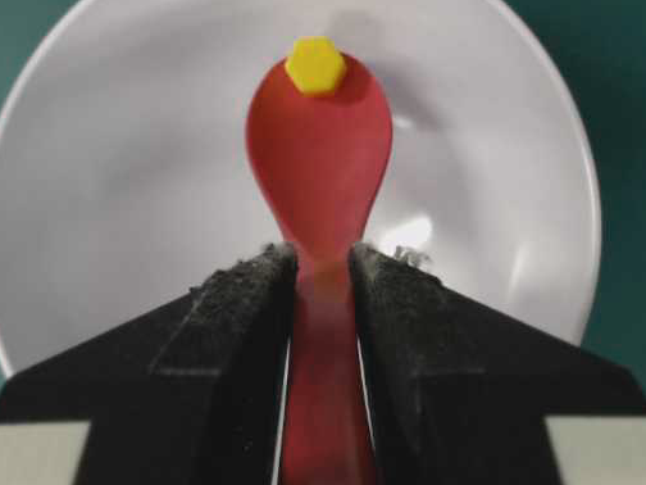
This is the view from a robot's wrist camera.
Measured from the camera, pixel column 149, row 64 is 23.3 centimetres away.
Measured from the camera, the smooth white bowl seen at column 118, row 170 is 24.0 centimetres away.
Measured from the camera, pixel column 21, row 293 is 21.3 centimetres away.
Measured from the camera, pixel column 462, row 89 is 22.9 centimetres away.
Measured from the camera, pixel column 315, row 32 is 23.5 centimetres away.
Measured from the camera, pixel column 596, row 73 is 26.2 centimetres away.
